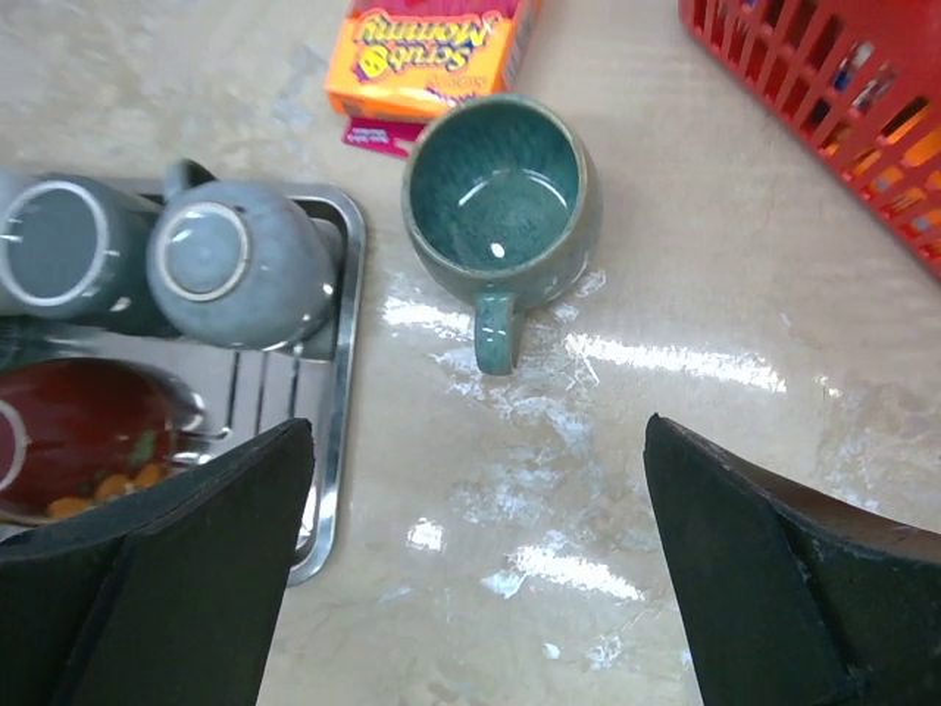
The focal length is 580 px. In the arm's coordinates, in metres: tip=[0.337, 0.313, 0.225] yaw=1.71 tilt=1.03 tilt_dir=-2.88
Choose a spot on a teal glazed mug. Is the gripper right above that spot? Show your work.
Teal glazed mug: at (502, 191)
Going straight down, the gripper lands at: (549, 437)
Offset right in the picture ~ -0.024 m
Offset up in the picture ~ 0.148 m
Picture right, in the arm's axes = (cos(yaw), sin(yaw)) = (cos(1.71), sin(1.71)) = (-0.139, 0.990)
Picture up, in the arm's axes = (-sin(yaw), cos(yaw)) = (-0.990, -0.139)
Move = offset right * picture right + offset up * picture up = -0.024 * (-0.139, 0.990) + 0.148 * (-0.990, -0.139) = (-0.143, -0.044) m
New position = tip + move = (0.337, 0.313) + (-0.143, -0.044) = (0.194, 0.269) m
Distance to move = sqrt((-0.143)**2 + (-0.044)**2) = 0.150 m
Lined up (within 0.02 m)? 0.150 >= 0.02, so no
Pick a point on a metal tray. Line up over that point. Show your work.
Metal tray: at (233, 396)
Going straight down, the gripper lands at: (549, 437)
Offset right in the picture ~ -0.210 m
Offset up in the picture ~ 0.027 m
Picture right, in the arm's axes = (cos(yaw), sin(yaw)) = (cos(1.71), sin(1.71)) = (-0.139, 0.990)
Picture up, in the arm's axes = (-sin(yaw), cos(yaw)) = (-0.990, -0.139)
Move = offset right * picture right + offset up * picture up = -0.210 * (-0.139, 0.990) + 0.027 * (-0.990, -0.139) = (0.002, -0.212) m
New position = tip + move = (0.337, 0.313) + (0.002, -0.212) = (0.339, 0.101) m
Distance to move = sqrt(0.002**2 + (-0.212)**2) = 0.212 m
Lined up before the move (within 0.02 m)? 0.212 >= 0.02, so no
